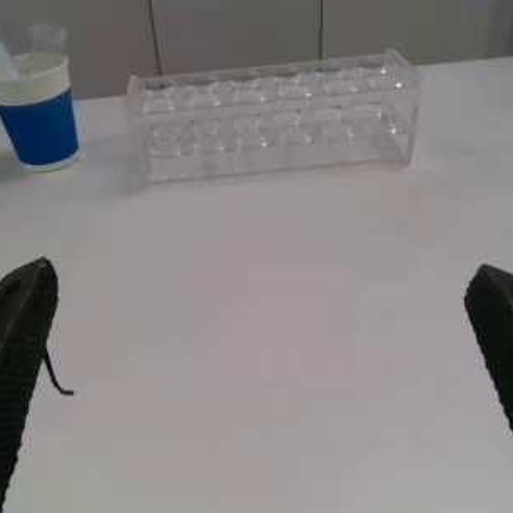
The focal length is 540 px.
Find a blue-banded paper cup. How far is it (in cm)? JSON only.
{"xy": [32, 97], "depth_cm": 46.4}
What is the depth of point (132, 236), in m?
0.415
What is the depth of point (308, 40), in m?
1.290
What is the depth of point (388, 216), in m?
0.407
